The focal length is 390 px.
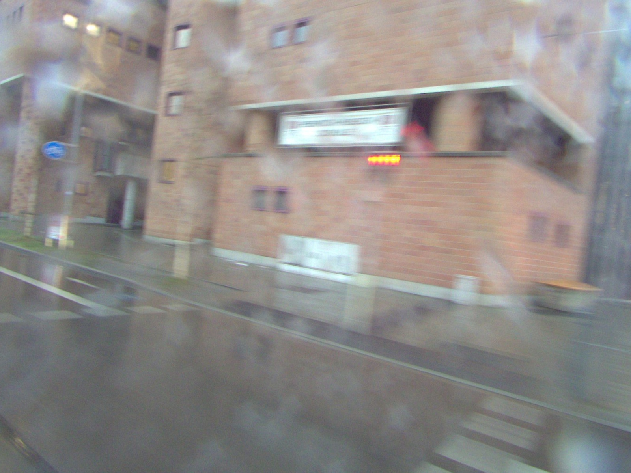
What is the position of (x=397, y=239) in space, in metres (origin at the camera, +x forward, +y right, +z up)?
(12.98, 2.79, -0.09)

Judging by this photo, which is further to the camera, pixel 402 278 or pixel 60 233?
pixel 60 233

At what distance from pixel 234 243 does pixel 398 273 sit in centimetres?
776

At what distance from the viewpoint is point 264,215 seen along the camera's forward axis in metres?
16.5

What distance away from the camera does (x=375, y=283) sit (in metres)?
13.1

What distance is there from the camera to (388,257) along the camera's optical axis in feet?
43.1

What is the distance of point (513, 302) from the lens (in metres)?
12.1

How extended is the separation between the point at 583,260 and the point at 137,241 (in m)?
22.2

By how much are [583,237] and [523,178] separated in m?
6.33

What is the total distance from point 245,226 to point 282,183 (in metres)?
2.60

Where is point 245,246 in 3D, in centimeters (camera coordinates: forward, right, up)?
(1698, -299, -41)

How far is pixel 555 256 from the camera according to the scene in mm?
13957

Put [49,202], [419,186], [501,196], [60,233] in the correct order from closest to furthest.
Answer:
1. [501,196]
2. [419,186]
3. [60,233]
4. [49,202]

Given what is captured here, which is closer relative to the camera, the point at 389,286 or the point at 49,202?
the point at 389,286

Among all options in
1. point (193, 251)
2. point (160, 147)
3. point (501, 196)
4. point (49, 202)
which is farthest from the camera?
point (49, 202)

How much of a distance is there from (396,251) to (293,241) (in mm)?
4102

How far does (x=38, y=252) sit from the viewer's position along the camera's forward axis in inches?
535

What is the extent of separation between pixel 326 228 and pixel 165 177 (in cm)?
1316

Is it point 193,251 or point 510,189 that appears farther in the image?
point 193,251

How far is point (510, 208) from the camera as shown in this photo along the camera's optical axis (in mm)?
11571

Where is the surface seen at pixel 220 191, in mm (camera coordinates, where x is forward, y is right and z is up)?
(18042, -4269, 1937)

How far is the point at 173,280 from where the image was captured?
10102mm

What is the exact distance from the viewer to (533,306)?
1267cm
